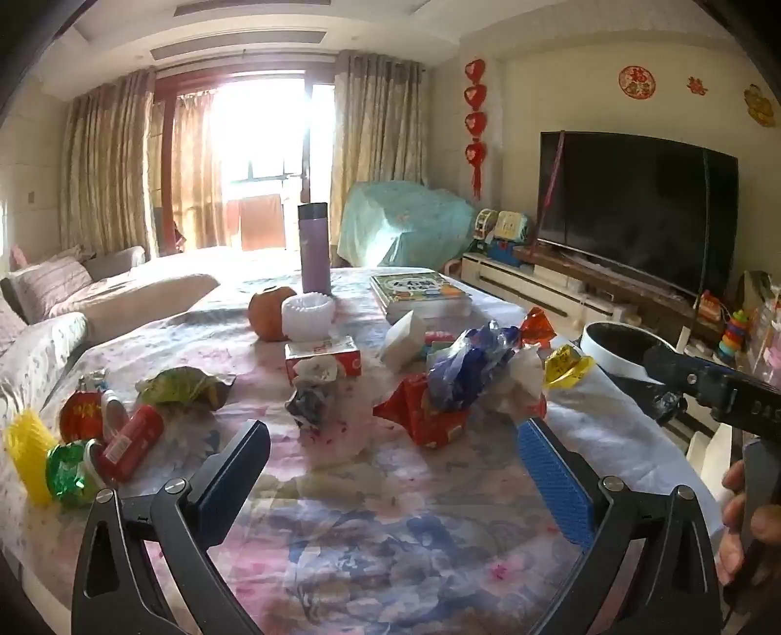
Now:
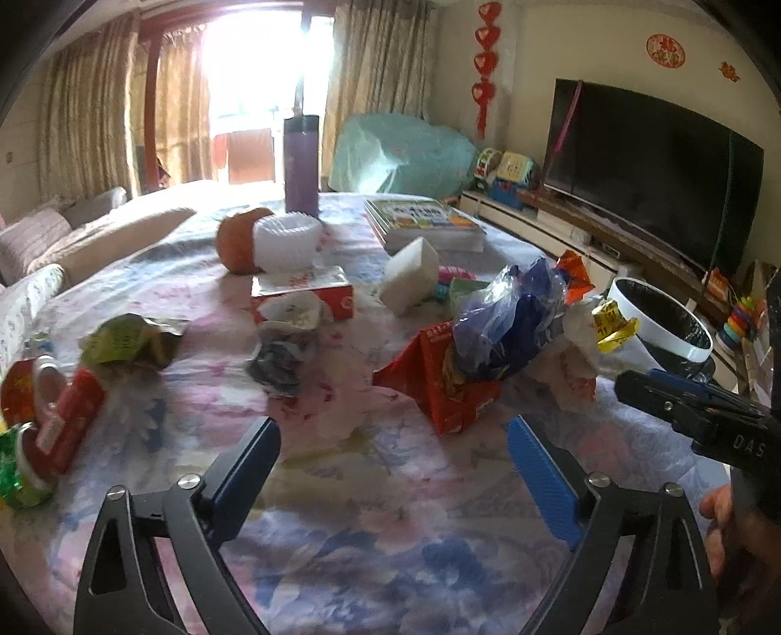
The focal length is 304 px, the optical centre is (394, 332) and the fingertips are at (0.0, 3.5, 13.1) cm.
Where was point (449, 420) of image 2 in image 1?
[426, 439]
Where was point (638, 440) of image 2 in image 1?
[592, 453]
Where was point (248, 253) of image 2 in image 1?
[277, 325]
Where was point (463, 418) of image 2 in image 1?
[437, 438]
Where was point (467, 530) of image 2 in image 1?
[440, 511]
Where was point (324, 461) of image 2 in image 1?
[341, 469]
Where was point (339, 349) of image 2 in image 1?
[351, 397]
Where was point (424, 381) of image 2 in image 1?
[407, 413]
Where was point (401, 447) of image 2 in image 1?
[396, 460]
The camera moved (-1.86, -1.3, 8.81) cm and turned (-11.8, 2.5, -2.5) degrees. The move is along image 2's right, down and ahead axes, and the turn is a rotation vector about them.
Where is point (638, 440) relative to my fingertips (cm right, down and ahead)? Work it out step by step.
Match in image 1: (592, 453)
Lens distortion: too large to triangulate
Estimated depth ≈ 16.6 cm
Right of the camera ≈ 18.9 cm
Down from the camera ≈ 8.3 cm
From the fingertips = (right, down, depth) - fingertips = (18.9, 8.3, 16.6) - (0.0, 3.5, 13.1) = (18.9, 4.8, 3.5) cm
If I closed now, would that point be between the fingertips? no
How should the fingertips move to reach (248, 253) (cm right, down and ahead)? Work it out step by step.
Match in image 1: (277, 325)
Lens distortion: too large to triangulate
Estimated depth ≈ 30.2 cm
Right of the camera ≈ -16.2 cm
Down from the camera ≈ -8.8 cm
From the fingertips = (right, down, depth) - fingertips = (-16.2, -8.8, 30.2) - (0.0, 3.5, 13.1) = (-16.2, -12.3, 17.1) cm
If I closed now, would that point be between the fingertips? no
